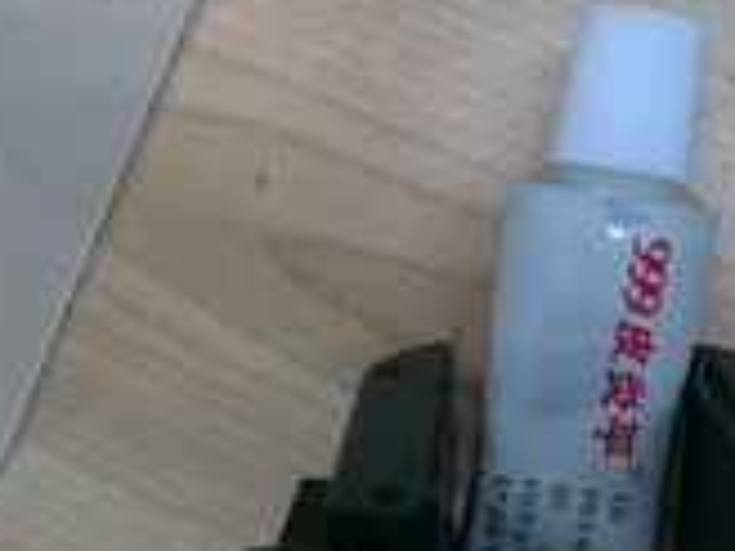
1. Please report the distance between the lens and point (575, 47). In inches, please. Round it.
About 3 in from the camera.
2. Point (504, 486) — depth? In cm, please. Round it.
That's 8 cm.
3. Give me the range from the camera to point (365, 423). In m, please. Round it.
0.08 m.
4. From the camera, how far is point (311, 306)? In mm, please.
It's about 118 mm away.
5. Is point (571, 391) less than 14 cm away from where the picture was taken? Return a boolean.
true
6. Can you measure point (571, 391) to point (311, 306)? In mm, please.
44 mm or so.
